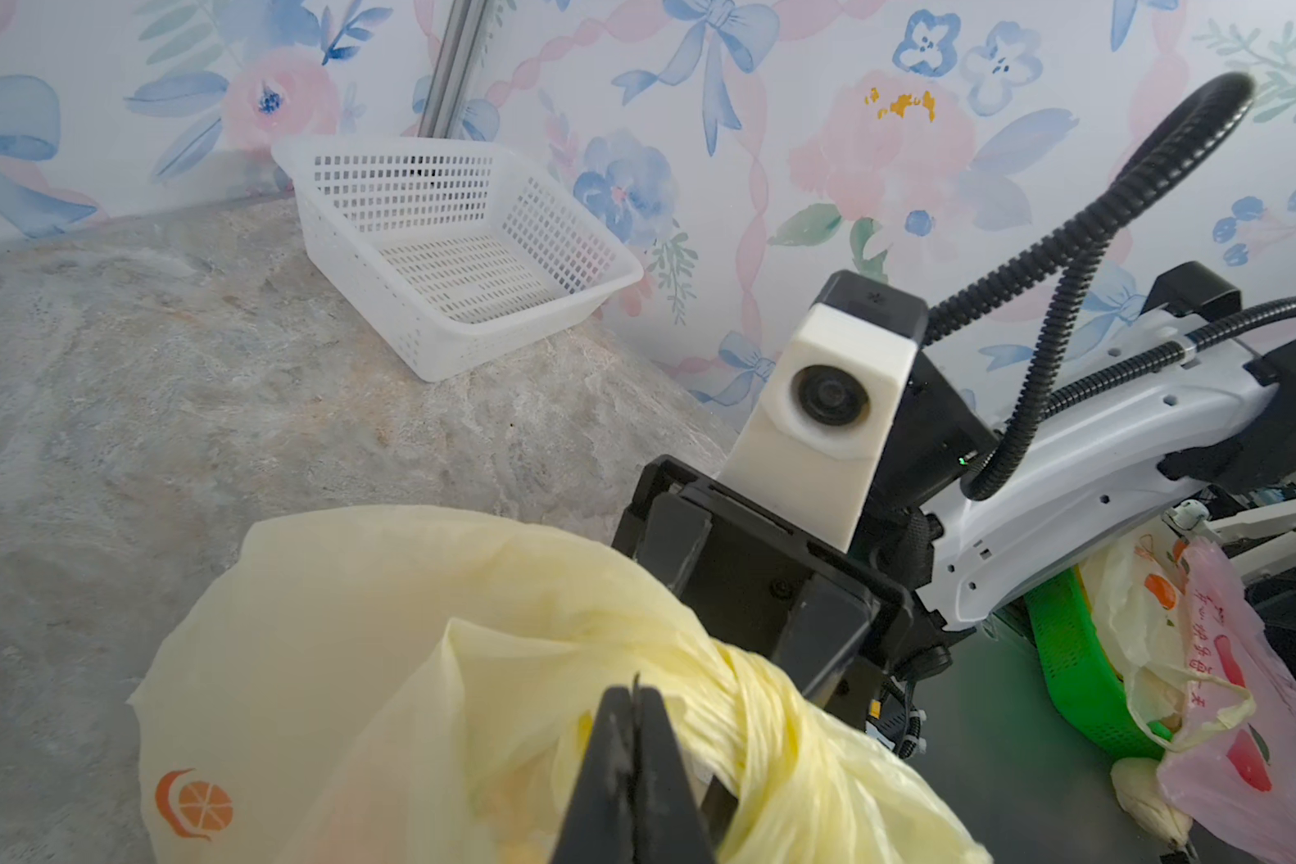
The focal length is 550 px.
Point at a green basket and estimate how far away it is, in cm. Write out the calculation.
Location: (1068, 664)
Endpoints: (1049, 693), (1111, 664)
Size in pixels = sqrt((1111 - 1049)^2 + (693 - 664)^2) = 68 px
Physical size: about 9.0 cm
Distance from the camera = focal length * physical size / size in pixels = 550 * 9.0 / 68 = 72.8 cm
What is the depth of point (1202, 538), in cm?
75.3
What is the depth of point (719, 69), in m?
0.655
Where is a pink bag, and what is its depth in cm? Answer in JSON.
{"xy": [1237, 712], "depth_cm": 54.4}
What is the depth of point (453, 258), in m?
0.689
